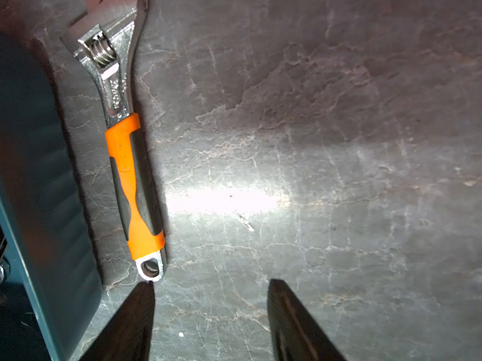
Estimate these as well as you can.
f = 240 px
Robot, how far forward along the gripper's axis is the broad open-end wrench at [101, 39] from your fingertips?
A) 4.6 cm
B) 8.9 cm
B
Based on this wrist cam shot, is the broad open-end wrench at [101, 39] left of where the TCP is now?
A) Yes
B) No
A
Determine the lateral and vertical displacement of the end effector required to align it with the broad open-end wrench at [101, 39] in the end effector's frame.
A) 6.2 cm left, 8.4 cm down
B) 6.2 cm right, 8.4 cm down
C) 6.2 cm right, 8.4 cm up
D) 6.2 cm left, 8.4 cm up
D
